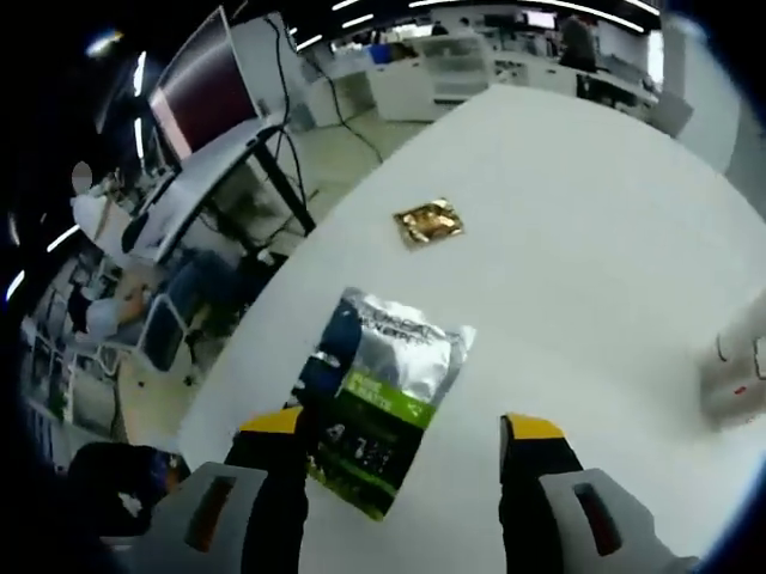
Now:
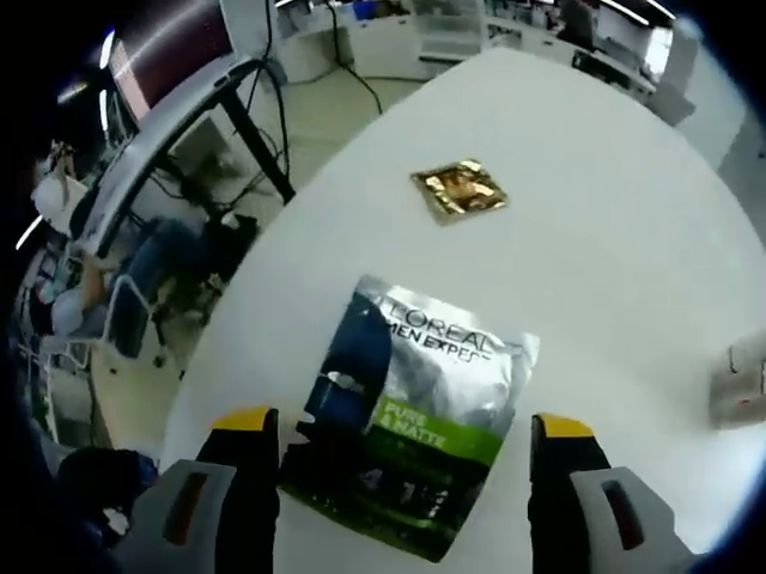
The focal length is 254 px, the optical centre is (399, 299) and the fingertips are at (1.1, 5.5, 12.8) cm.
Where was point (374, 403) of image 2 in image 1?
[344, 374]
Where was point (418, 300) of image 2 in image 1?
[384, 303]
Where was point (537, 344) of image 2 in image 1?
[474, 334]
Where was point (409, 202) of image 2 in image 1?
[389, 236]
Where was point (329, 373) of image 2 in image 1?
[318, 353]
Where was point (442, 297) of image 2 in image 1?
[402, 301]
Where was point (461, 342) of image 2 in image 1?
[410, 332]
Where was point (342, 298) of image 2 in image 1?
[332, 303]
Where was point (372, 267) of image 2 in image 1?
[356, 282]
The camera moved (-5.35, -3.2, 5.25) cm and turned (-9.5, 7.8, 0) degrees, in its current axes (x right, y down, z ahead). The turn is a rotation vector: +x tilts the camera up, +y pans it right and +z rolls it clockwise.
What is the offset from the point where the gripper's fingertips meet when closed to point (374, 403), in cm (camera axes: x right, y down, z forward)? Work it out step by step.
Match in image 1: (344, 374)
Lens distortion: small
Corrected for the turn = (344, 374) rotated by (9.5, -7.8, 0) degrees = (309, 332)
Shift in y = 332 - 403 = -71 px
Pixels from centre = 332 - 299 = 33 px
Depth = (focal length * move down - pixels from centre * move ahead) / shift = (254 * (-3.2) - 33 * 5.25) / (-71) = (-812.8 - 173.25) / (-71) = -986.05 / (-71) = 13.9 cm
Right of the camera ~ -1.4 cm
Down from the camera ~ 6.1 cm
Offset = (right, down, depth) - fingertips = (-1.4, 6.1, 13.9) - (1.1, 5.5, 12.8) = (-2.5, 0.6, 1.1) cm
Between the fingers? maybe
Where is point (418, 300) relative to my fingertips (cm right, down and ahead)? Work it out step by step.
Match in image 1: (384, 303)
Lens distortion: small
Corrected for the turn = (384, 303) rotated by (9.5, -7.8, 0) degrees = (348, 260)
Shift in x = 348 - 418 = -70 px
Pixels from centre = 348 - 399 = -51 px
Depth = (focal length * move right - pixels from centre * move ahead) / shift = (254 * (-5.35) - (-51) * 5.25) / (-70) = (-1358.9 - (-267.75)) / (-70) = -1091.15 / (-70) = 15.6 cm
Right of the camera = (x - centre x) * depth / focal length = (418 - 399) * 15.6 / 254 = 1.2 cm
Down from the camera = (y - centre y) * depth / focal length = (300 - 299) * 15.6 / 254 = 0.1 cm
Offset = (right, down, depth) - fingertips = (1.2, 0.1, 15.6) - (1.1, 5.5, 12.8) = (0.1, -5.4, 2.8) cm
Between the fingers? no
